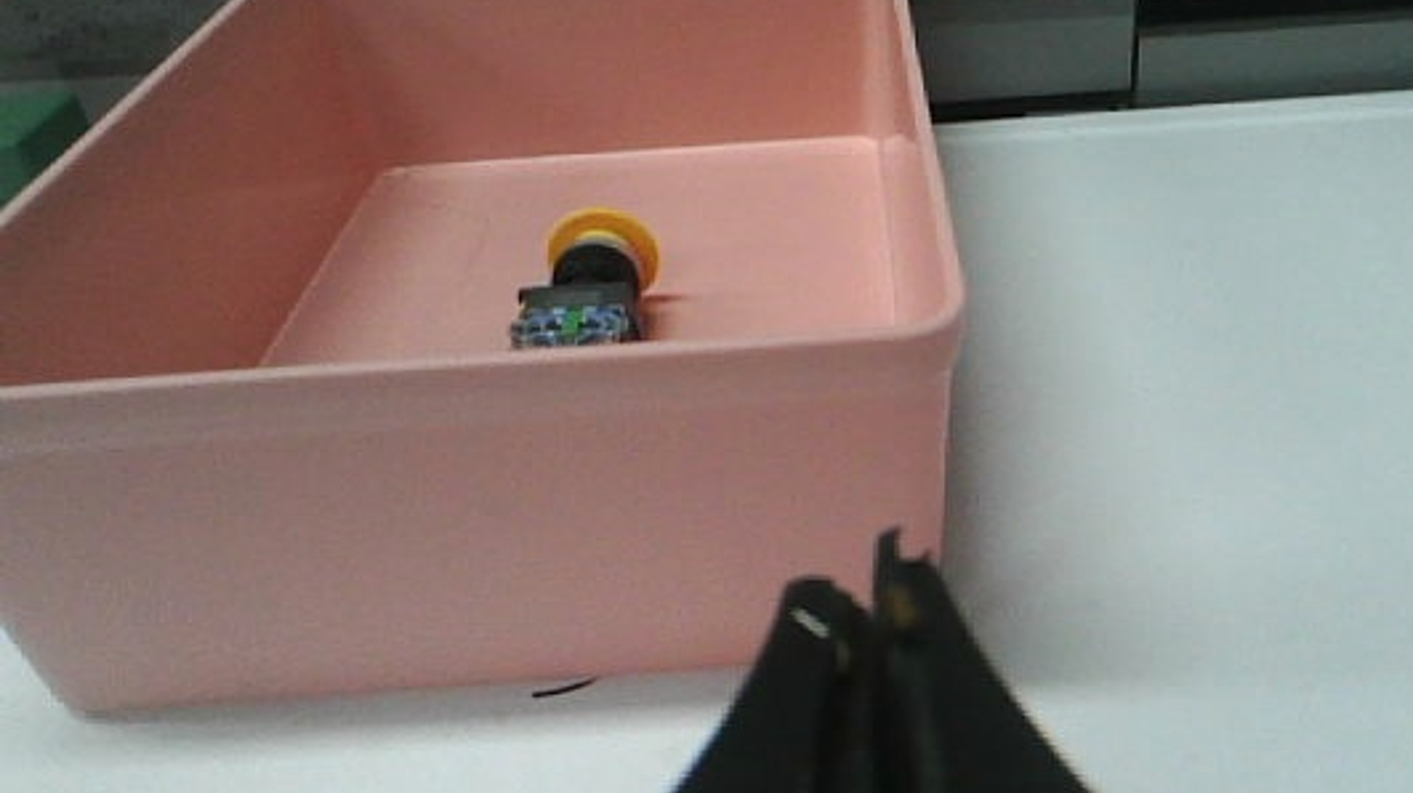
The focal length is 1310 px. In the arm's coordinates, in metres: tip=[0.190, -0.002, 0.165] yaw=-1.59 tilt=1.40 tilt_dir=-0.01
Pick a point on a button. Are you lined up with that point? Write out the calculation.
Button: at (584, 280)
Where the gripper would land if lowered straight down: below the picture
Offset right in the picture ~ -0.100 m
Offset up in the picture ~ 0.292 m
Picture right, in the arm's axes = (cos(yaw), sin(yaw)) = (cos(-1.59), sin(-1.59)) = (-0.019, -1.000)
Picture up, in the arm's axes = (-sin(yaw), cos(yaw)) = (1.000, -0.019)
Move = offset right * picture right + offset up * picture up = -0.100 * (-0.019, -1.000) + 0.292 * (1.000, -0.019) = (0.294, 0.094) m
Goal = tip + move = (0.190, -0.002) + (0.294, 0.094) = (0.484, 0.092) m
Length of the move = sqrt(0.294**2 + 0.094**2) = 0.309 m
Lined up (within 0.02 m)? 0.309 >= 0.02, so no
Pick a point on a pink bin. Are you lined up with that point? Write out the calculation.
Pink bin: at (480, 482)
Where the gripper would land if lowered straight down: below the picture
Offset right in the picture ~ -0.090 m
Offset up in the picture ~ 0.141 m
Picture right, in the arm's axes = (cos(yaw), sin(yaw)) = (cos(-1.59), sin(-1.59)) = (-0.019, -1.000)
Picture up, in the arm's axes = (-sin(yaw), cos(yaw)) = (1.000, -0.019)
Move = offset right * picture right + offset up * picture up = -0.090 * (-0.019, -1.000) + 0.141 * (1.000, -0.019) = (0.143, 0.087) m
Goal = tip + move = (0.190, -0.002) + (0.143, 0.087) = (0.333, 0.085) m
Length of the move = sqrt(0.143**2 + 0.087**2) = 0.167 m
Lined up (within 0.02 m)? 0.167 >= 0.02, so no
